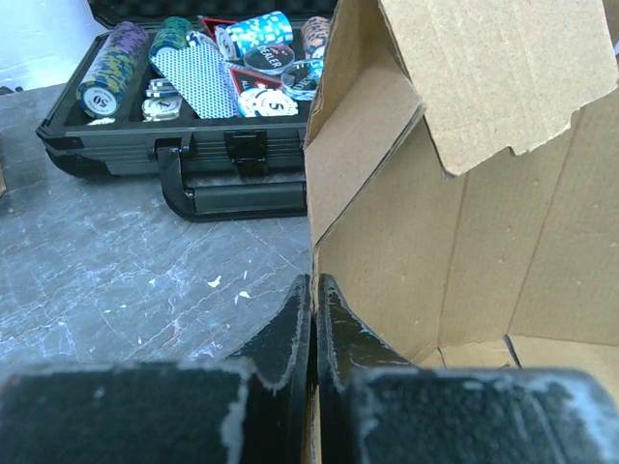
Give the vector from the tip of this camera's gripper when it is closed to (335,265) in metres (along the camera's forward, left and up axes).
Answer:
(0.028, -0.008, 0.005)

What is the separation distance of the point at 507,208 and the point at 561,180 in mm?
28

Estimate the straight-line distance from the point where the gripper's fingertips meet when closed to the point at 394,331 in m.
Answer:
0.10

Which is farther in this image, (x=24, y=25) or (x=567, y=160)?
(x=24, y=25)

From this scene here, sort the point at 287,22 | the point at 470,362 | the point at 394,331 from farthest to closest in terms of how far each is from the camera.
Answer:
the point at 287,22 > the point at 470,362 > the point at 394,331

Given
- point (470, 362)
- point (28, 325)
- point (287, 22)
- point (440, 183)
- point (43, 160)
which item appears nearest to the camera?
point (440, 183)

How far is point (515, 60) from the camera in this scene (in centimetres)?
10.6

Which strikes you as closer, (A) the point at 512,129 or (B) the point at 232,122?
(A) the point at 512,129

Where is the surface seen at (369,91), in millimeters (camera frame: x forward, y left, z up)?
(111, -16, 37)

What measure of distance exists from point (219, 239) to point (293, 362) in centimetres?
27.3

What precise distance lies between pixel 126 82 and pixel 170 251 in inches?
6.79

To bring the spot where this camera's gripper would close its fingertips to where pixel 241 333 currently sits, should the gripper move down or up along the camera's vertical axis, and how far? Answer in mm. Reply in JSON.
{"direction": "down", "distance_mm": 50}

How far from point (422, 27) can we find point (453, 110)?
2.0 centimetres

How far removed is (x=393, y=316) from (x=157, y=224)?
0.713 ft

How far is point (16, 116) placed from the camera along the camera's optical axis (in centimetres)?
45.0

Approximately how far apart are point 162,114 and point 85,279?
157 mm

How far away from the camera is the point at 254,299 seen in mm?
302

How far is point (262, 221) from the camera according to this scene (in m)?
0.35

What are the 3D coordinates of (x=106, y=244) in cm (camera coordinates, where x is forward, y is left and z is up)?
(33.5, 16.1, -1.0)

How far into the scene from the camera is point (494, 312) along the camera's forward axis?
0.26 metres

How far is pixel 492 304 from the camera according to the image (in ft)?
0.84

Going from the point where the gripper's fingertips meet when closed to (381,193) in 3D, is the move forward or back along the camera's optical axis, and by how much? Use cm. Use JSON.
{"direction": "forward", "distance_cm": 2.9}

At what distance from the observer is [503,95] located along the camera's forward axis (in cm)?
10.5

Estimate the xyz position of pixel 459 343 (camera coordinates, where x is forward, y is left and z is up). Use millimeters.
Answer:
(274, -100, -74)

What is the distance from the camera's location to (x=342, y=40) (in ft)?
0.36

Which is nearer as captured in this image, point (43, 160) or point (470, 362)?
point (470, 362)

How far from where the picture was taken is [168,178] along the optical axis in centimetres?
33.4
